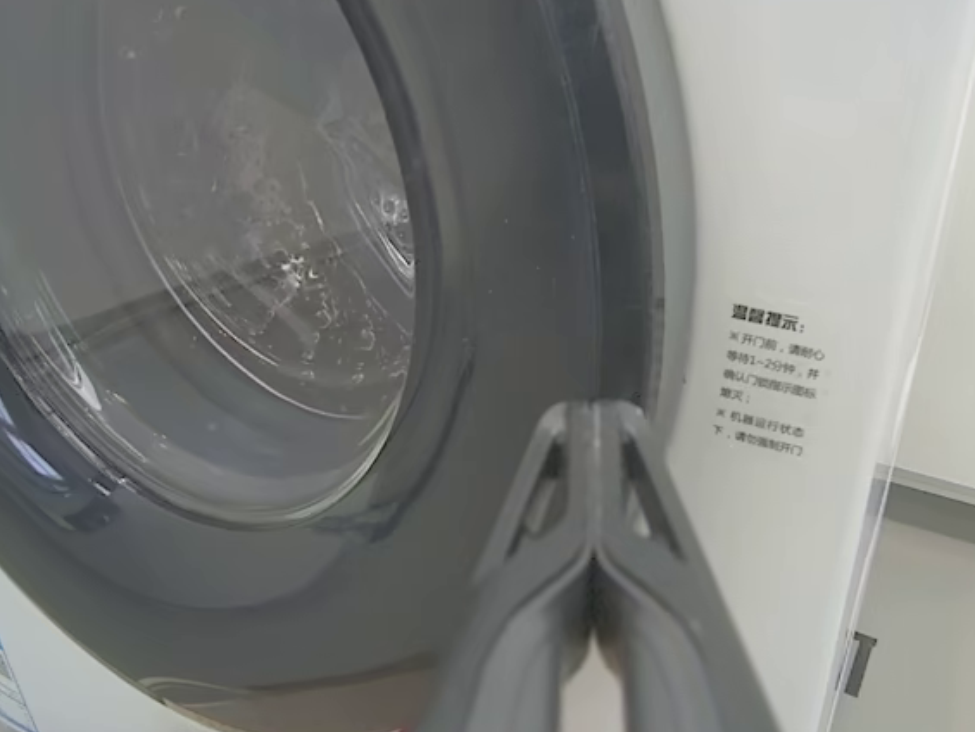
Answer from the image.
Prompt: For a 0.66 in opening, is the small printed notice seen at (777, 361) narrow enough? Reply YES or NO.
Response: NO

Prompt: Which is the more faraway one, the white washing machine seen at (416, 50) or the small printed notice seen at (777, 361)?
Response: small printed notice

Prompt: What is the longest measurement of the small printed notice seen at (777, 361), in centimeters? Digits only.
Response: 5

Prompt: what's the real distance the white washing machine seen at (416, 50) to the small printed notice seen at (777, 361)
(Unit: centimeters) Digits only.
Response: 14

